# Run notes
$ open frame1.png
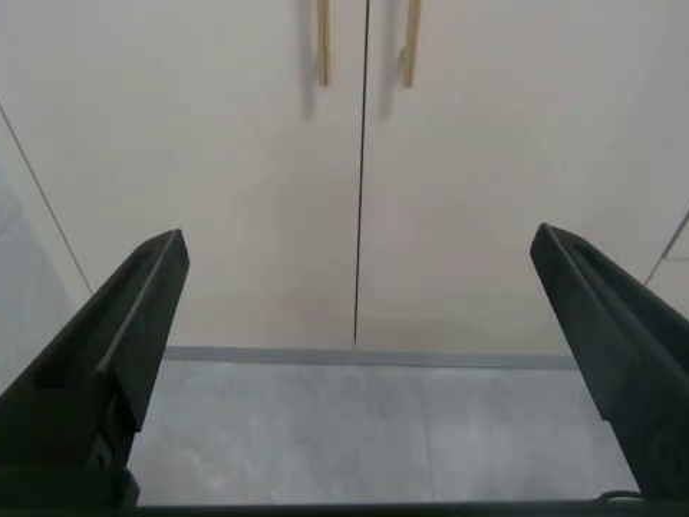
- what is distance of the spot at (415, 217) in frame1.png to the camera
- 60 centimeters
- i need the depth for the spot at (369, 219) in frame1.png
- 60 centimeters
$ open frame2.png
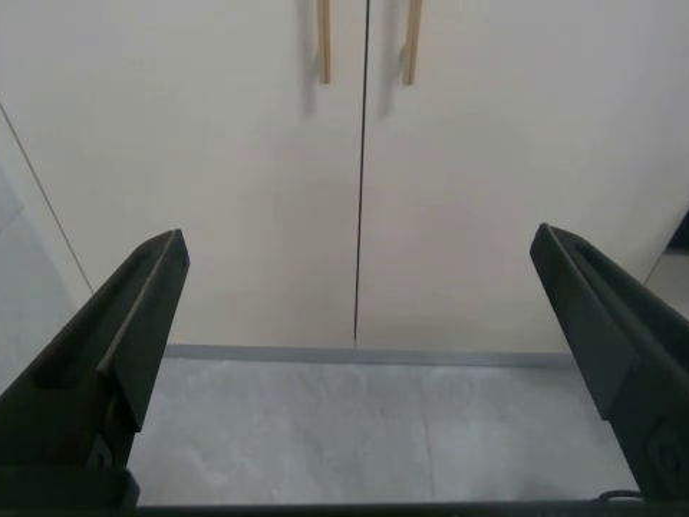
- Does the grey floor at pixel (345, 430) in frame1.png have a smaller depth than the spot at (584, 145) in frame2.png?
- nope
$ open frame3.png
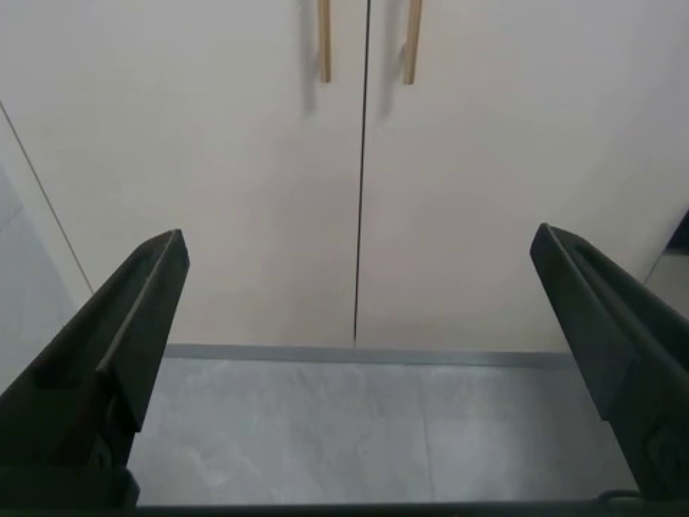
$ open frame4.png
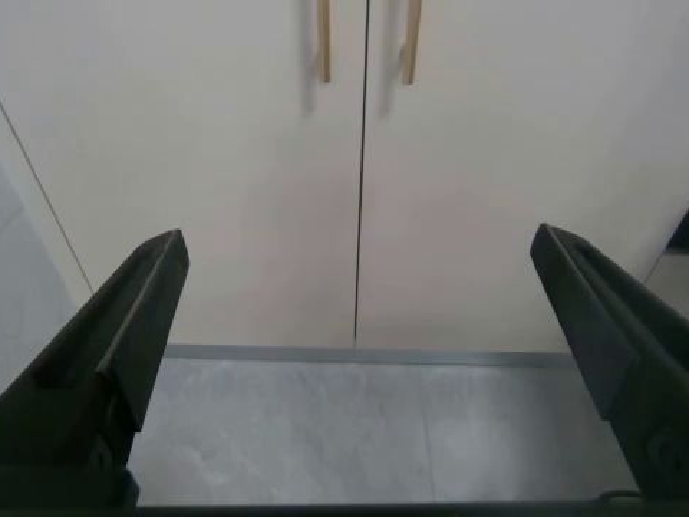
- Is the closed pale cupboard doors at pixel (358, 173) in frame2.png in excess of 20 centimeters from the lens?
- yep
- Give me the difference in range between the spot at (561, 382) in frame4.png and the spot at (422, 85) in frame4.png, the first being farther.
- 35 centimeters
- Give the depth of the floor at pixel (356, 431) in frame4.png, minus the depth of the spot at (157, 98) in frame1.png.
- 28 centimeters
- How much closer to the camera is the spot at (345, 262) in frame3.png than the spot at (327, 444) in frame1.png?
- 11 centimeters
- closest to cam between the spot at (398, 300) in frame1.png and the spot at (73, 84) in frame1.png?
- the spot at (73, 84) in frame1.png
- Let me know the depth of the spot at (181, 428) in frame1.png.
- 78 centimeters
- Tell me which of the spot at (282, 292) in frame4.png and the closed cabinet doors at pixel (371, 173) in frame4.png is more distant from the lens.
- the spot at (282, 292) in frame4.png
